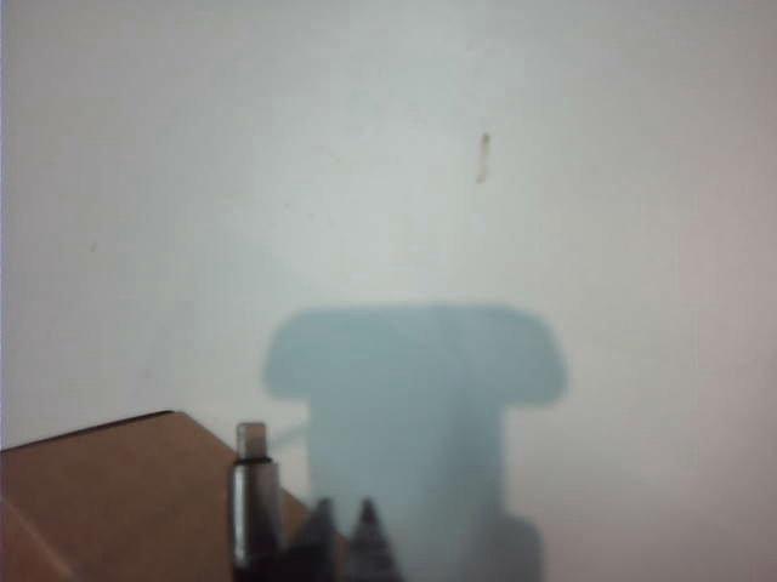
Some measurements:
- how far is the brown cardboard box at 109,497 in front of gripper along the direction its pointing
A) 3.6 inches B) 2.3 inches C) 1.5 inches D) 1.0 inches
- D)
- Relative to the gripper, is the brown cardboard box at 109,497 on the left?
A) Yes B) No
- A)
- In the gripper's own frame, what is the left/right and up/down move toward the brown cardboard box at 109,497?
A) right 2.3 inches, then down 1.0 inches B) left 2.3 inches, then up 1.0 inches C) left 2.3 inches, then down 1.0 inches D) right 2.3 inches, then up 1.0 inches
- C)
